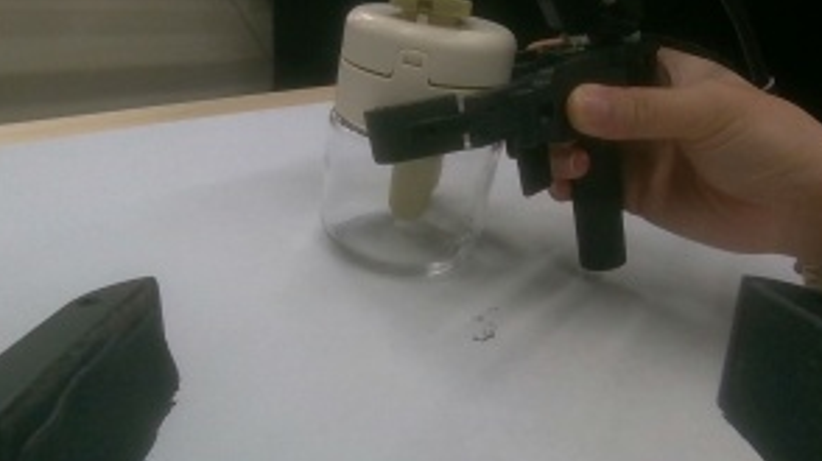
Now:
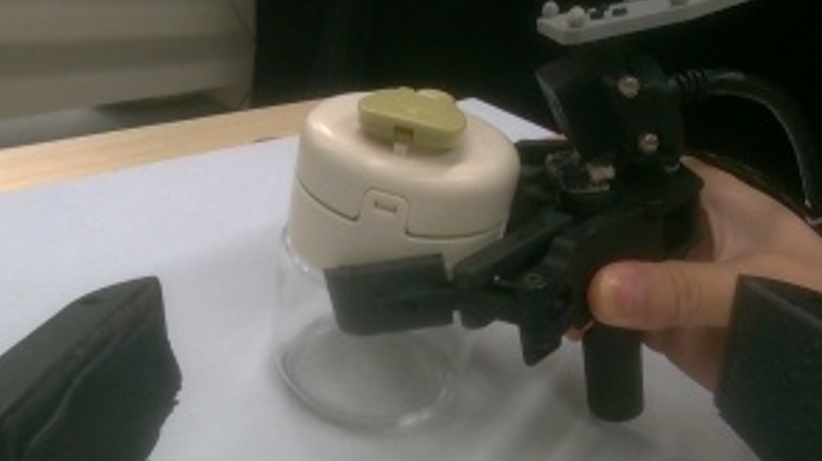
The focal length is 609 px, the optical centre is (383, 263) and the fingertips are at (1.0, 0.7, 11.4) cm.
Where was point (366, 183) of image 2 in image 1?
[397, 46]
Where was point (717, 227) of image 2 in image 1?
[674, 76]
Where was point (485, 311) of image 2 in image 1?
[487, 131]
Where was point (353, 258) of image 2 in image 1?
[387, 102]
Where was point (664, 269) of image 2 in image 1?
[627, 92]
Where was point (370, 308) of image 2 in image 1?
[400, 135]
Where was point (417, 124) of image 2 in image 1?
out of view
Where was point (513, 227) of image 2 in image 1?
[511, 82]
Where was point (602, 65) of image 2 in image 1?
out of view
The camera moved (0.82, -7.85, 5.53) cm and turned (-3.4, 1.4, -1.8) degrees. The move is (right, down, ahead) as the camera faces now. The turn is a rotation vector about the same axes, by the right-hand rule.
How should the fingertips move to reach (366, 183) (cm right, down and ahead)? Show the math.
Match in image 1: (397, 46)
Lens distortion: small
With the camera's turn undone = (397, 46) rotated by (3.4, -1.4, 1.8) degrees = (390, 5)
Parallax in y = 5 - 183 = -178 px
Pixels from centre = 5 - 263 = -258 px
Depth = (focal length · move down - pixels from centre · move ahead) / parallax = (609 · (-7.85) - (-258) · 5.53) / (-178) = (-4780.65 - (-1426.74)) / (-178) = -3353.91 / (-178) = 18.8 cm
Right of the camera = (x - centre x) · depth / focal length = (366 - 383) · 18.8 / 609 = -0.5 cm
Down from the camera = (y - centre y) · depth / focal length = (183 - 263) · 18.8 / 609 = -2.5 cm
From the fingertips = (right, down, depth) - fingertips = (-0.5, -2.5, 18.8) - (1.0, 0.7, 11.4) = (-1.5, -3.2, 7.4) cm
If I closed now, would that point be between the fingertips? no
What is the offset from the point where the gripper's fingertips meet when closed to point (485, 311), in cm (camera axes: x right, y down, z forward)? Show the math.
Match in image 1: (487, 131)
Lens distortion: small
With the camera's turn undone = (487, 131) rotated by (3.4, -1.4, 1.8) degrees = (478, 96)
Parallax in y = 96 - 311 = -215 px
Pixels from centre = 96 - 263 = -167 px
Depth = (focal length · move down - pixels from centre · move ahead) / parallax = (609 · (-7.85) - (-167) · 5.53) / (-215) = (-4780.65 - (-923.51)) / (-215) = -3857.14 / (-215) = 17.9 cm
Right of the camera = (x - centre x) · depth / focal length = (485 - 383) · 17.9 / 609 = 3.0 cm
Down from the camera = (y - centre y) · depth / focal length = (311 - 263) · 17.9 / 609 = 1.4 cm
From the fingertips = (right, down, depth) - fingertips = (3.0, 1.4, 17.9) - (1.0, 0.7, 11.4) = (2.0, 0.7, 6.5) cm
If I closed now, would that point be between the fingertips? no
